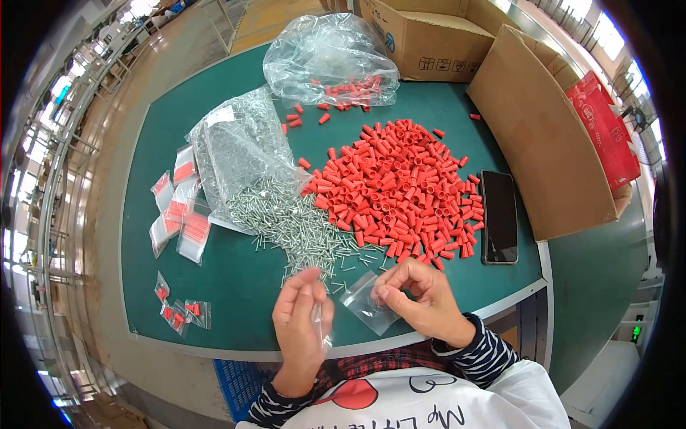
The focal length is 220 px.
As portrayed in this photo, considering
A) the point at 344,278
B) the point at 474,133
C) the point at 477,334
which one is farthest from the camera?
the point at 474,133

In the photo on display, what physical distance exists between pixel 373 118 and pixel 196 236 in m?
0.396

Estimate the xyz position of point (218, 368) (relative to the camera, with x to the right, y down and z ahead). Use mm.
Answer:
(-523, 661, 697)

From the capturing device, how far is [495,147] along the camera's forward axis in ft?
1.120

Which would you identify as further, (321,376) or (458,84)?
(458,84)

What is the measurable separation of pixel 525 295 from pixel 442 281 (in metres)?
0.245

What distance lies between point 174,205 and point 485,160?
0.614 meters

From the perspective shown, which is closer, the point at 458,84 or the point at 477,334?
the point at 477,334

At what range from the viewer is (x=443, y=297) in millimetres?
202

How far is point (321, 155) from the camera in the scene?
1.212ft

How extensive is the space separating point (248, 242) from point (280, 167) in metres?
0.135

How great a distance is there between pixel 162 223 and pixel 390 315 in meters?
0.457

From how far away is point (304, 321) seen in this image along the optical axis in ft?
0.742

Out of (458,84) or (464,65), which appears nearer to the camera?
(464,65)

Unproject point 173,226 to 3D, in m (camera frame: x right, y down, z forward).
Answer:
(-0.329, 0.015, 0.353)

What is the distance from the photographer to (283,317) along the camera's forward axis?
9.20 inches

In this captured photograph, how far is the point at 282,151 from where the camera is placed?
0.338 m

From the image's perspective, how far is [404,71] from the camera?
1.186 feet

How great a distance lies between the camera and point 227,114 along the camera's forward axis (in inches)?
12.43

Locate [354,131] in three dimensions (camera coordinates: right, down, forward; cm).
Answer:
(3.2, -15.7, 37.5)

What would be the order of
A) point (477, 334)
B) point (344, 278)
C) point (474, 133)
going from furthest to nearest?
1. point (474, 133)
2. point (344, 278)
3. point (477, 334)

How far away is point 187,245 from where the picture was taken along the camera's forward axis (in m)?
0.341

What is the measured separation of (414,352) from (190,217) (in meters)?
0.480
